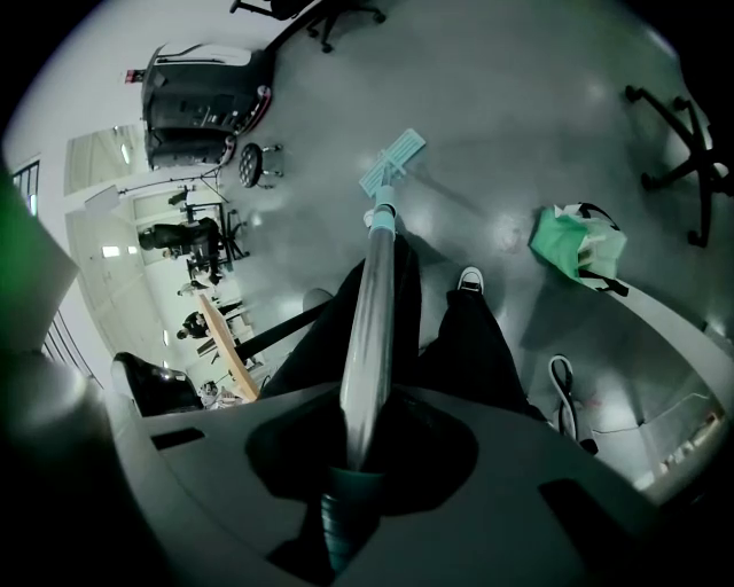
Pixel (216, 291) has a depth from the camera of 542.5 centimeters.
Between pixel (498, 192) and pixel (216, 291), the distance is 796.6 centimeters.
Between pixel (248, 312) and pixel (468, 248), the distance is 332.3 centimeters.
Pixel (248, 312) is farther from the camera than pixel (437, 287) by 196.8 centimeters.
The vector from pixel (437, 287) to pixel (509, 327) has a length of 37.8 centimeters.
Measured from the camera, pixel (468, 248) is 63.9 centimeters away.
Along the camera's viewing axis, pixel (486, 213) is 55.3 centimeters out.
